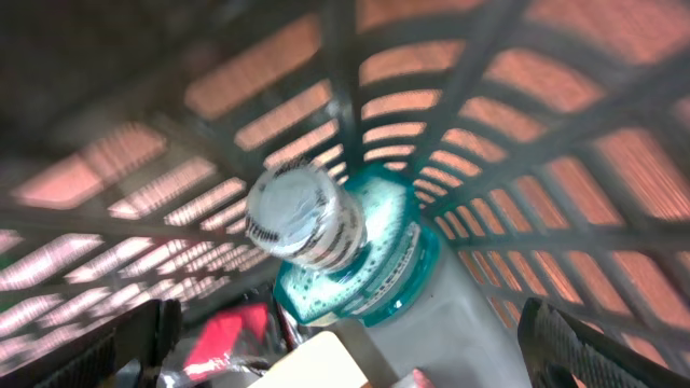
measured distance the spot at pixel (x=548, y=144) to the spot at pixel (x=223, y=114) (cm):
9.1
extra depth of the spot at pixel (x=548, y=144) over the spot at pixel (x=369, y=46) (cm):
2.2
nearer item, the spot at pixel (x=157, y=98) vs the spot at pixel (x=533, y=122):
spot at pixel (x=157, y=98)
camera depth of the spot at pixel (x=206, y=73) (cm):
6.4
the spot at pixel (x=667, y=122) depth (from camera) (cm):
6.9
the spot at pixel (x=223, y=114) z distance from camera (cm):
7.7
